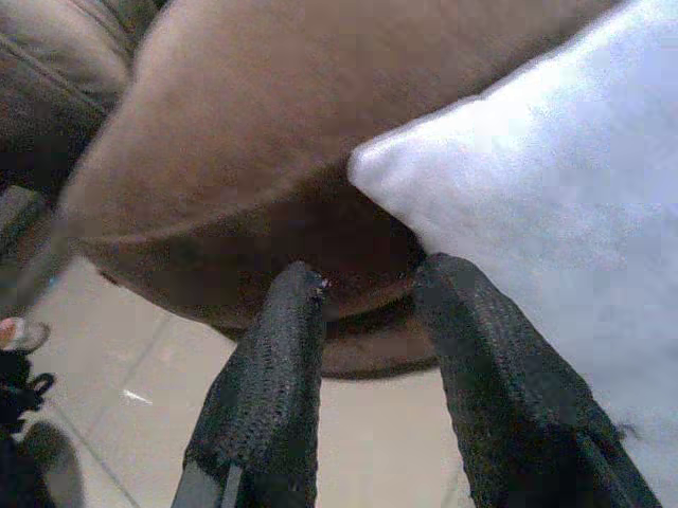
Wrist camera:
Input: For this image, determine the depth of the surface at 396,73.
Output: 8.6in.
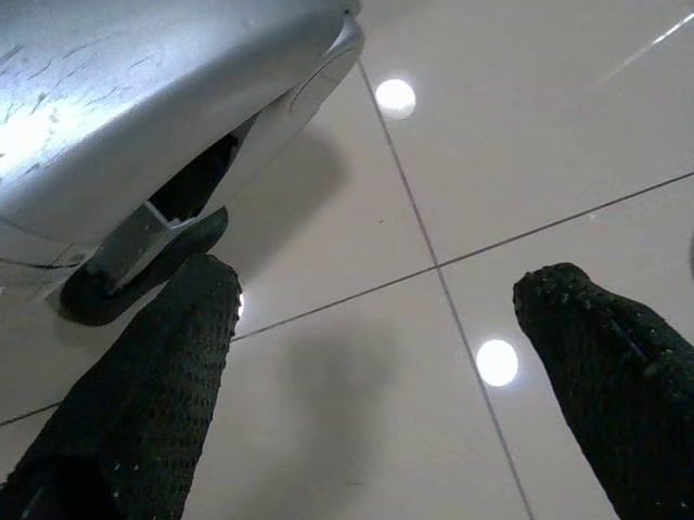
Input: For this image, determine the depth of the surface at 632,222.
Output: 24.1in.
